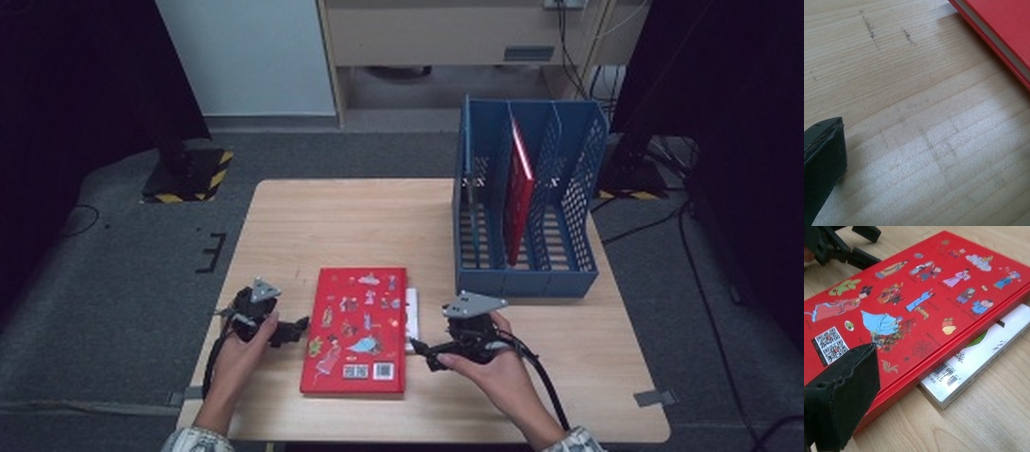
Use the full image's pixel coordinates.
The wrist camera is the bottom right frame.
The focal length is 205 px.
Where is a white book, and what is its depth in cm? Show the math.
Position in the image: (986, 355)
Endpoints: (973, 342), (991, 364)
Span in the image = sqrt((991 - 973)^2 + (364 - 342)^2) = 28 px
True span: about 2.5 cm
Depth = focal length * true span / span in the image = 205 * 2.5 / 28 = 18.3 cm
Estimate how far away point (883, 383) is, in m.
0.15
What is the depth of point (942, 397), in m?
0.16
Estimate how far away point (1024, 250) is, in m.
0.29
